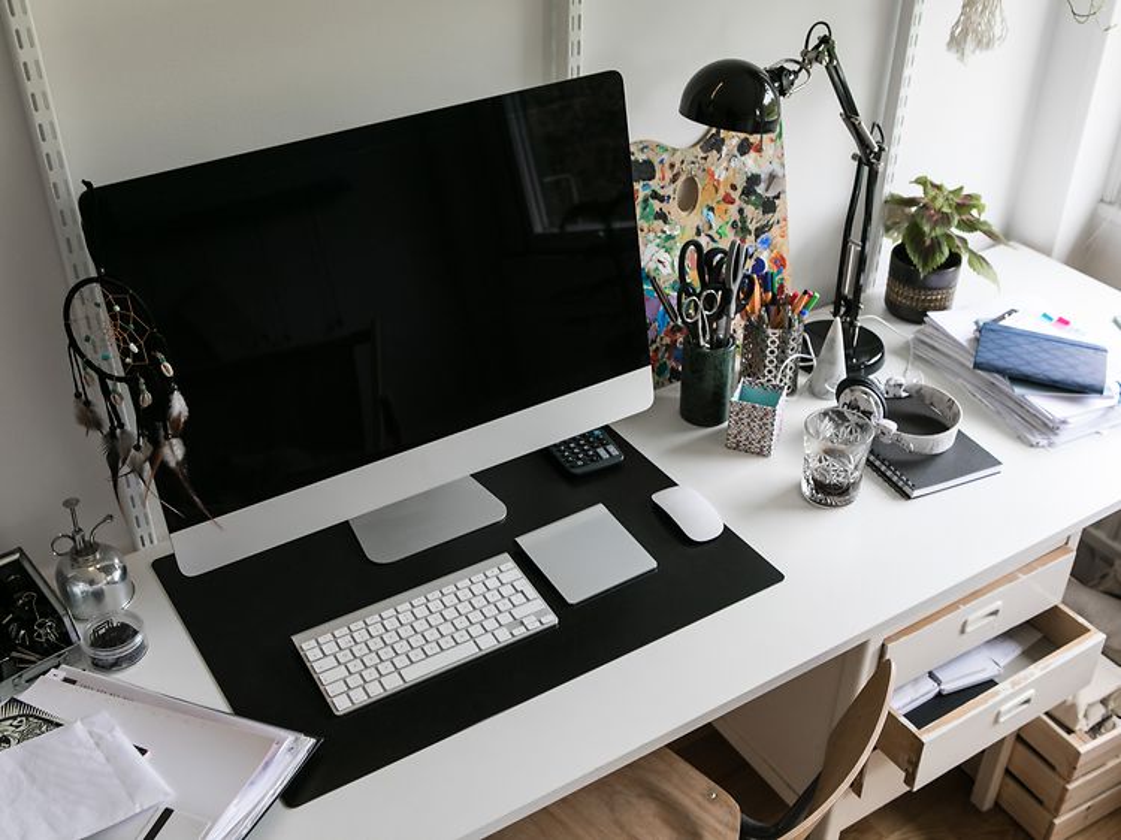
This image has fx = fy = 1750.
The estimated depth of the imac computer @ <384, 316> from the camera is 1958 millimeters.
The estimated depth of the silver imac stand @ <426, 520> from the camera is 2149 millimeters.
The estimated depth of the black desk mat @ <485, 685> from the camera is 1950 millimeters.
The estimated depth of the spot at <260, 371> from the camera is 1900 millimeters.
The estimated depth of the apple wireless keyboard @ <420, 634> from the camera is 1994 millimeters.
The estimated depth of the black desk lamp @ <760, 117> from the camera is 2131 millimeters.
